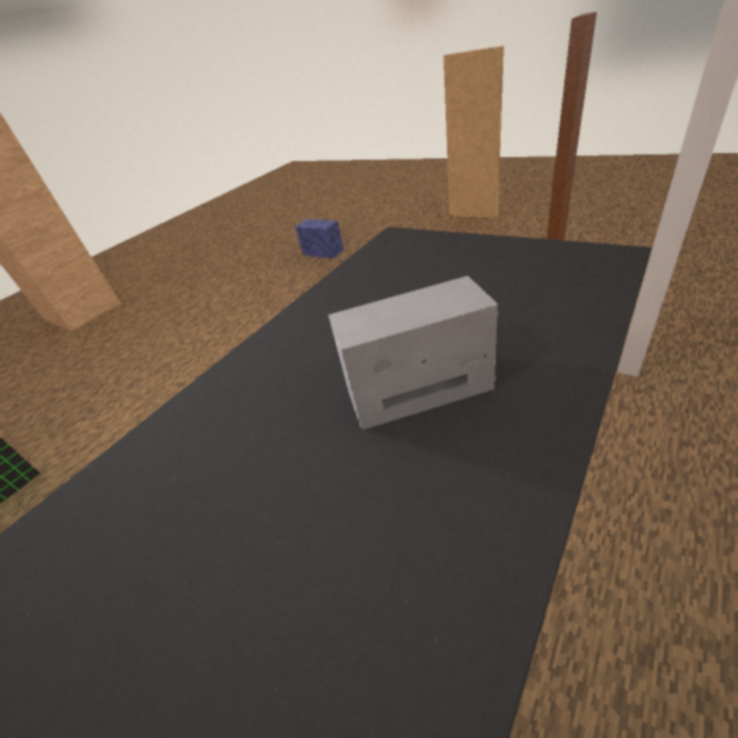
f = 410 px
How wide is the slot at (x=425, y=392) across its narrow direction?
roughly 0.8 in

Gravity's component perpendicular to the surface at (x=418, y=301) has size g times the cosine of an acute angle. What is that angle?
roughly 0°

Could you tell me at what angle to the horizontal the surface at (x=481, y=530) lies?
roughly 0°

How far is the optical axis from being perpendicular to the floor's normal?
roughly 39°

